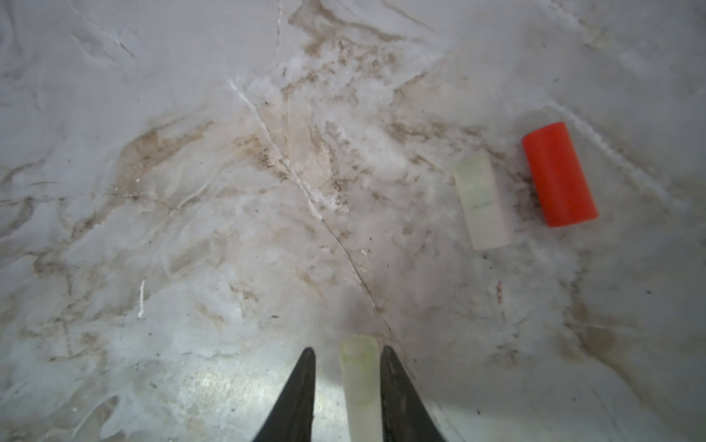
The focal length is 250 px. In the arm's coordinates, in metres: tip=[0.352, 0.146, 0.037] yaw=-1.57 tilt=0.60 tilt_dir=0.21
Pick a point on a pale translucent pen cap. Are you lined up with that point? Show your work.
Pale translucent pen cap: at (359, 382)
Going straight down, the gripper lands at: (351, 339)
Offset right in the picture ~ 0.003 m
Offset up in the picture ~ -0.017 m
Picture right, in the arm's axes = (cos(yaw), sin(yaw)) = (cos(-1.57), sin(-1.57)) = (0.001, -1.000)
Picture up, in the arm's axes = (-sin(yaw), cos(yaw)) = (1.000, 0.001)
Move = offset right * picture right + offset up * picture up = 0.003 * (0.001, -1.000) + (-0.017) * (1.000, 0.001) = (-0.017, -0.003) m
Target = tip + move = (0.352, 0.146) + (-0.017, -0.003) = (0.335, 0.143) m
Distance to move = sqrt((-0.017)**2 + (-0.003)**2) = 0.017 m
Lined up (within 0.02 m)? 0.017 < 0.02, so yes
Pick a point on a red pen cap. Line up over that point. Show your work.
Red pen cap: at (557, 174)
Going straight down, the gripper lands at: (351, 339)
Offset right in the picture ~ 0.084 m
Offset up in the picture ~ 0.067 m
Picture right, in the arm's axes = (cos(yaw), sin(yaw)) = (cos(-1.57), sin(-1.57)) = (0.001, -1.000)
Picture up, in the arm's axes = (-sin(yaw), cos(yaw)) = (1.000, 0.001)
Move = offset right * picture right + offset up * picture up = 0.084 * (0.001, -1.000) + 0.067 * (1.000, 0.001) = (0.067, -0.084) m
Target = tip + move = (0.352, 0.146) + (0.067, -0.084) = (0.419, 0.062) m
Distance to move = sqrt(0.067**2 + (-0.084)**2) = 0.107 m
Lined up before moving (within 0.02 m)? 0.107 >= 0.02, so no
